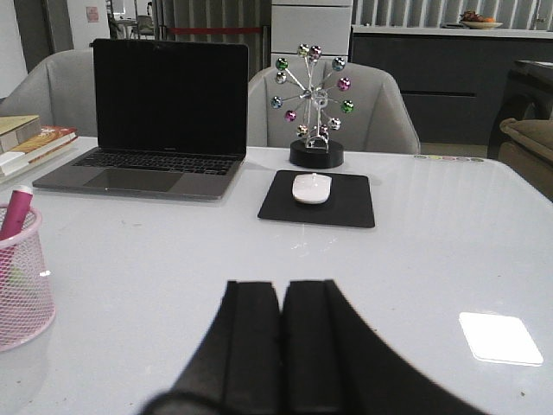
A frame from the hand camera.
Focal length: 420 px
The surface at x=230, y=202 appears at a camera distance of 64.5 centimetres.
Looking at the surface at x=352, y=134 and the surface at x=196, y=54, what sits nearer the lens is the surface at x=196, y=54.
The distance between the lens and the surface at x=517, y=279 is 47.4 centimetres.
